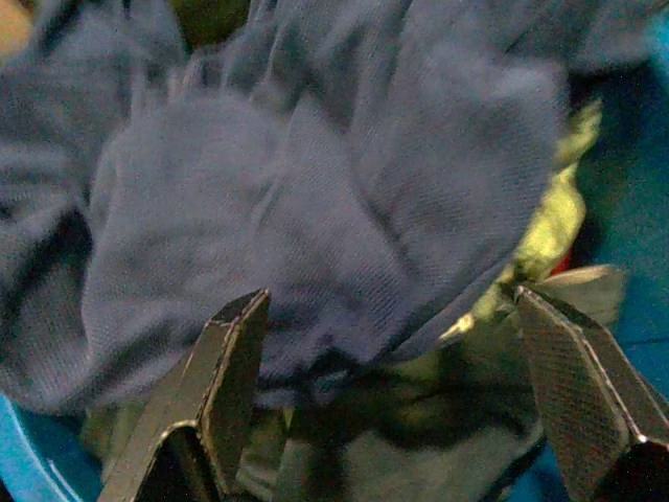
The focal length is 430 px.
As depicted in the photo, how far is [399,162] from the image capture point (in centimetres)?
12.5

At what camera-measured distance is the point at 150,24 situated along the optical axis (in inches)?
7.19

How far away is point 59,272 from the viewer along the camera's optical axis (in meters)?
0.132

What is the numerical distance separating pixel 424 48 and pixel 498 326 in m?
0.129

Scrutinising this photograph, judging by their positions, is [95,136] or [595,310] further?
[595,310]

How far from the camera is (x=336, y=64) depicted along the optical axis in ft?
0.476

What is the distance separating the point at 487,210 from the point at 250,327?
0.221 feet

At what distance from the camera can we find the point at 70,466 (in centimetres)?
15.1

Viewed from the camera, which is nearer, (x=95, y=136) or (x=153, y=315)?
(x=153, y=315)

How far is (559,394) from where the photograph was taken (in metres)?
0.087

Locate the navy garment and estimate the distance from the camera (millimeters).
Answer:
(313, 199), 135 millimeters

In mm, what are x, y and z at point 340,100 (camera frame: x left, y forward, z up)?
(0, 147, 52)

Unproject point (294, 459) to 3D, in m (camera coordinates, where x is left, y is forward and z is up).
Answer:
(0.016, 0.152, -0.075)

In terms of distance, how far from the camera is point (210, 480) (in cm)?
7.1

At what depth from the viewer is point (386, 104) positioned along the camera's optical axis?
0.422 feet

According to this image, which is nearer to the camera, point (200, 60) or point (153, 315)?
point (153, 315)

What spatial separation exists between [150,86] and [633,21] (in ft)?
0.608

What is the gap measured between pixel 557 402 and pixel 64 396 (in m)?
0.126
